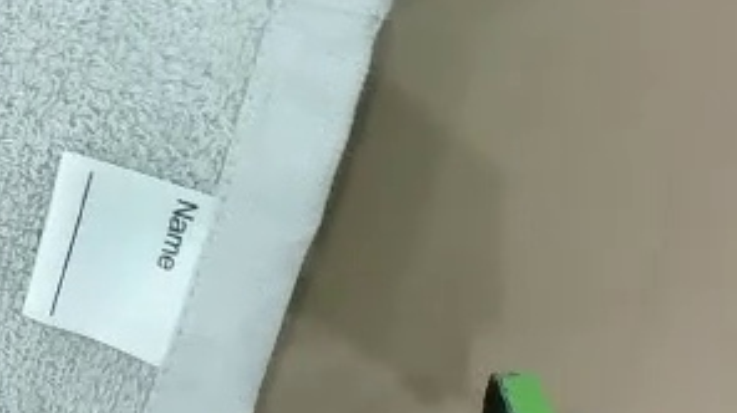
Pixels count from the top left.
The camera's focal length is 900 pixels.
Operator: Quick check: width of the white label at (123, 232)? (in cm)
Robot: About 2.7 cm.
